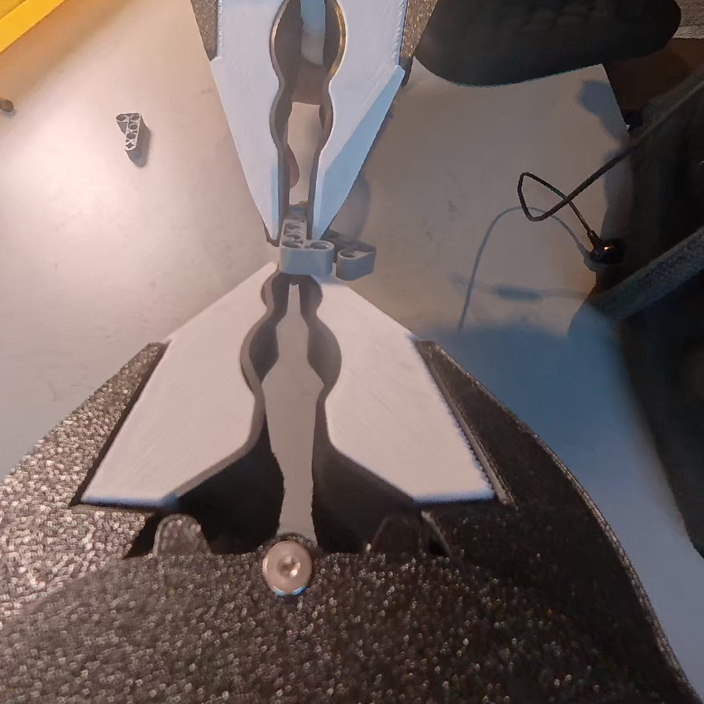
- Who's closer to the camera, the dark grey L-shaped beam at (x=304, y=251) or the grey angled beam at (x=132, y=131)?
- Out of the dark grey L-shaped beam at (x=304, y=251) and the grey angled beam at (x=132, y=131), closest to the camera is the dark grey L-shaped beam.
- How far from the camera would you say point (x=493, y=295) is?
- From the viewpoint of this photo, point (x=493, y=295) is 20.8 centimetres away.
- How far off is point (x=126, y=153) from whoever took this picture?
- The z-distance from the camera to point (x=126, y=153) is 21.6 centimetres.
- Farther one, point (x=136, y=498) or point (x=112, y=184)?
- Of the pair point (x=136, y=498) and point (x=112, y=184), the one farther out is point (x=112, y=184).
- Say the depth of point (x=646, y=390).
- The picture puts point (x=646, y=390) at a depth of 19.0 centimetres.
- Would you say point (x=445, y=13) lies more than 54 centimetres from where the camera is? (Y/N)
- N.
